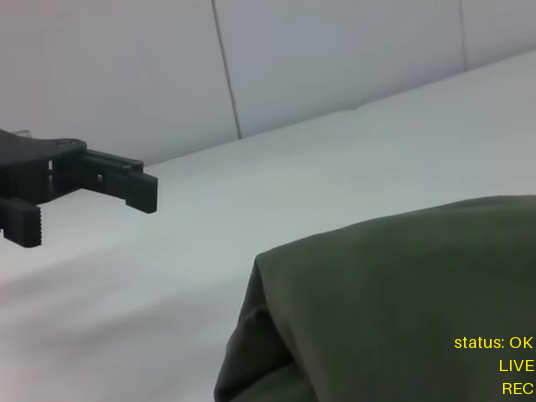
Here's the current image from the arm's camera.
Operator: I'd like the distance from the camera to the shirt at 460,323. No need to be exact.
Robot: 30 cm
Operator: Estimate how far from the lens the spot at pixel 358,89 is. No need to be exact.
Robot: 103 cm
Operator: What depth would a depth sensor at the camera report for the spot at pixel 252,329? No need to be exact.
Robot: 35 cm
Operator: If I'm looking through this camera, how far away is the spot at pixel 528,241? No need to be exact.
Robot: 33 cm
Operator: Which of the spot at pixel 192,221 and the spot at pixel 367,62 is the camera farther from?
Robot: the spot at pixel 367,62
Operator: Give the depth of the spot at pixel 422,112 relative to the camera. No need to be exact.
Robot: 88 cm
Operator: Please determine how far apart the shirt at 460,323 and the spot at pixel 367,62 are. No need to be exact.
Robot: 77 cm
